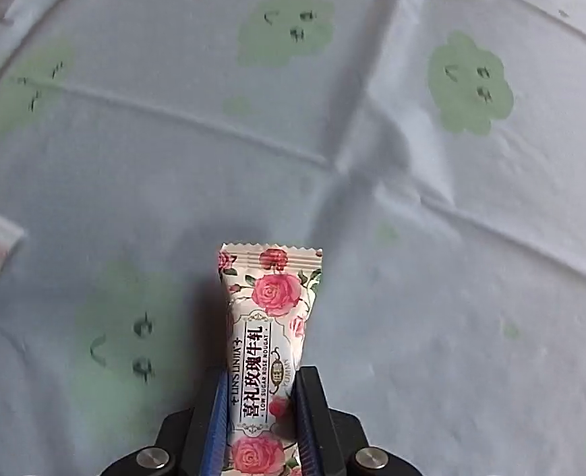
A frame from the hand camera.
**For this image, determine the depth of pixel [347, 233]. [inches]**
Roughly 5.9 inches.

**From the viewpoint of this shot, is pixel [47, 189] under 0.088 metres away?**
No.

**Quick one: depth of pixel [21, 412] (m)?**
Roughly 0.122 metres.

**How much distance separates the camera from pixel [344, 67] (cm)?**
Roughly 17.8 centimetres.

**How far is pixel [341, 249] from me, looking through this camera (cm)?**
Roughly 14.8 centimetres.

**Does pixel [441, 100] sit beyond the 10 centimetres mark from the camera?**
Yes.

